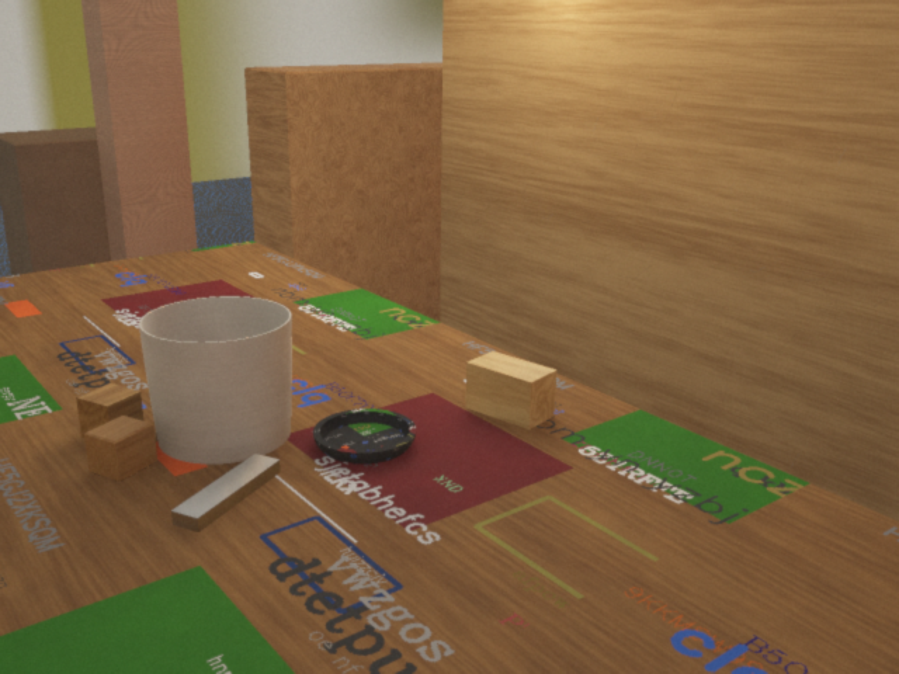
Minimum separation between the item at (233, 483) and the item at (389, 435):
3.1cm
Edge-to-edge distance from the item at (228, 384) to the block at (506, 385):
12.8cm
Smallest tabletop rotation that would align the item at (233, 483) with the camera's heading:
25°
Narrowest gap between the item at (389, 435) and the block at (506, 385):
5.9cm
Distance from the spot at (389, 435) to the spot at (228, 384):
11.9cm
